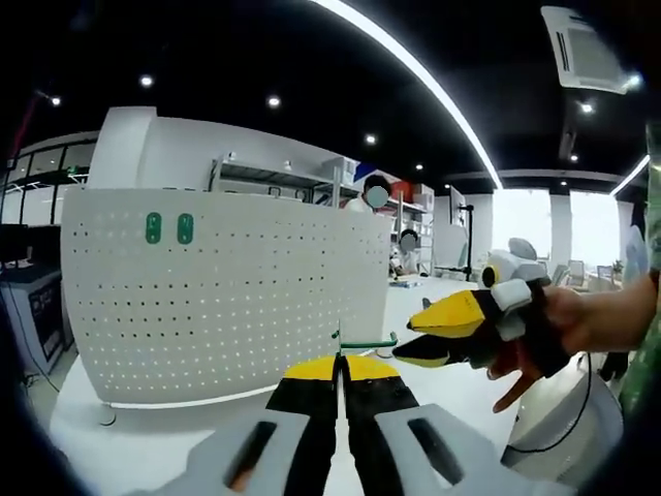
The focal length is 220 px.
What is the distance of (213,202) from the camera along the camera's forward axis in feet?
0.945

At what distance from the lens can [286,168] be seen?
7.670 feet

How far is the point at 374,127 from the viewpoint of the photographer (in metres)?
3.130

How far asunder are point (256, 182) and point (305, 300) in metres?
2.659

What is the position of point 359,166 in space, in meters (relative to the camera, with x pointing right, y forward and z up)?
(0.457, 3.939, 1.648)

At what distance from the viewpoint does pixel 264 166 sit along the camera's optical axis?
2166 millimetres

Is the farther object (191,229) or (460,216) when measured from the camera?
(460,216)

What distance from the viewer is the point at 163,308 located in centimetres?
24.5

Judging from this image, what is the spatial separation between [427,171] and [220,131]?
174.25 inches

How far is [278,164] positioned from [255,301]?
115.03 inches

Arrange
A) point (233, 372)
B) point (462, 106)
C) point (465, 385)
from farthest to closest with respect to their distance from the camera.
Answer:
point (462, 106)
point (465, 385)
point (233, 372)

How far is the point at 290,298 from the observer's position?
1.281 ft

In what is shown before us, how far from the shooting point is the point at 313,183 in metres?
2.867

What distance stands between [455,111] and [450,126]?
1185mm

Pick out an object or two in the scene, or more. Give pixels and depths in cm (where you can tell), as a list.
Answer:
- green hook (367, 344)
- white pegboard (227, 293): 31.5 cm

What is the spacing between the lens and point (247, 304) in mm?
337

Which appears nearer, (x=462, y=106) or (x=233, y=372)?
(x=233, y=372)

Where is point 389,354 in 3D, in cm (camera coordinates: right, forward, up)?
(14.8, 54.2, -28.0)
